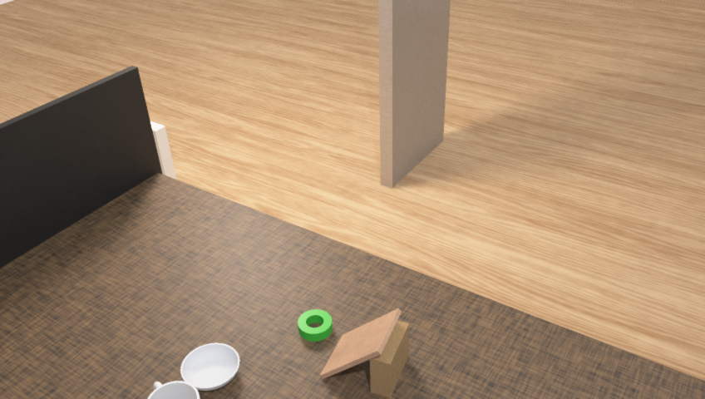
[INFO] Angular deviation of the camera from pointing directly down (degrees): 56 degrees
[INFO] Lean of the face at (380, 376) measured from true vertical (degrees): 0 degrees
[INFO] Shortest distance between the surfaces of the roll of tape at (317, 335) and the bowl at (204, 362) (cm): 11.8 cm
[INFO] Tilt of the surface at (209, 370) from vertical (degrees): 90 degrees
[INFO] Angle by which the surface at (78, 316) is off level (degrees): 0 degrees
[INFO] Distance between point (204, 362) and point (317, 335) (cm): 20.0 cm
